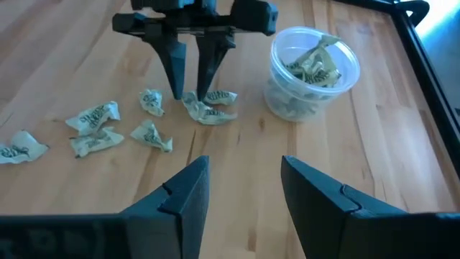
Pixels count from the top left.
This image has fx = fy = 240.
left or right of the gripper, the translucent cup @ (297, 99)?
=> Right.
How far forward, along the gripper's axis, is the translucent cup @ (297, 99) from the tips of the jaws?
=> 16.8 centimetres.
